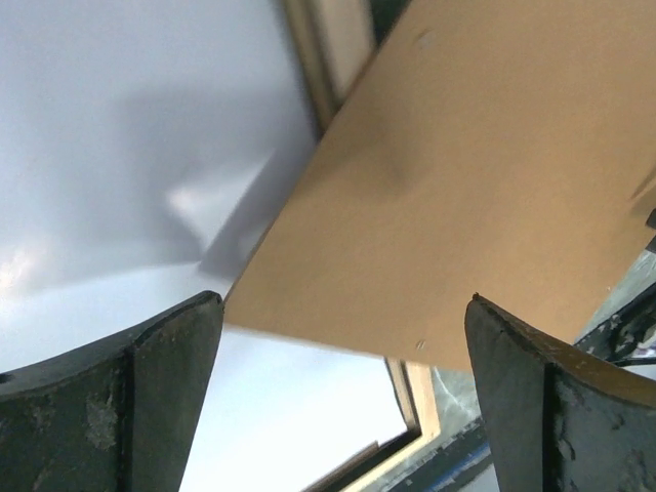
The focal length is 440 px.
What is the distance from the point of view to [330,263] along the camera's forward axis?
17.9 centimetres

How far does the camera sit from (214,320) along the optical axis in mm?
142

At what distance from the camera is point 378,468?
302 millimetres

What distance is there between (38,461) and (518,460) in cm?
9.2

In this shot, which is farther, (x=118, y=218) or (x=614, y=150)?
(x=614, y=150)

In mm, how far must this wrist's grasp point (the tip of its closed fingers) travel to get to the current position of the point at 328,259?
32

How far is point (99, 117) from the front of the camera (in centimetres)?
13.3

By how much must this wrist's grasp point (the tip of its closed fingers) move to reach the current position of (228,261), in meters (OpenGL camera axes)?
(-0.044, 0.012, -0.030)

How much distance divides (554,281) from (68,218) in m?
0.270

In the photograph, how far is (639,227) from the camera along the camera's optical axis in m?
0.305

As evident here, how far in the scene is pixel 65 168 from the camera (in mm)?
137

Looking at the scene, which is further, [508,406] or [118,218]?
[118,218]

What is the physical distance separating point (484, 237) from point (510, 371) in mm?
126

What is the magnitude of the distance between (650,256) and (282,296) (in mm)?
350

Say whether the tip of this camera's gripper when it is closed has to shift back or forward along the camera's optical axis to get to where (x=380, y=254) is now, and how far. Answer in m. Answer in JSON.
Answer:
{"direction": "forward", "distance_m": 0.040}

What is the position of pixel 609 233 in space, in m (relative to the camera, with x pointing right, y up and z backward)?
(0.191, 0.009, -0.285)

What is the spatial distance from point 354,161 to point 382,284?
6.4 cm

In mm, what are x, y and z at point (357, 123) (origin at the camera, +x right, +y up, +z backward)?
(10, 42, -153)

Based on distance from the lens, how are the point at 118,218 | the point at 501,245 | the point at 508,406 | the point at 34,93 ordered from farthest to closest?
the point at 501,245, the point at 118,218, the point at 34,93, the point at 508,406

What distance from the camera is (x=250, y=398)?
0.229 m

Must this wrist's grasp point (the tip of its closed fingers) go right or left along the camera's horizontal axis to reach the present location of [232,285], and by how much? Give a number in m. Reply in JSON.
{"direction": "left", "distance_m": 0.044}

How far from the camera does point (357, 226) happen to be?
0.175 m

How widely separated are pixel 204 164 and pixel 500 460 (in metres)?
0.127

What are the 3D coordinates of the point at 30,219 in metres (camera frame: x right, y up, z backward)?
(-0.090, 0.008, -0.140)

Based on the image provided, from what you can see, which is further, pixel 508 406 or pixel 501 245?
pixel 501 245

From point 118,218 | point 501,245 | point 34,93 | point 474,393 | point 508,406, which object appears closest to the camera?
point 508,406

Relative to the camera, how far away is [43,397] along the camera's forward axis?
68mm
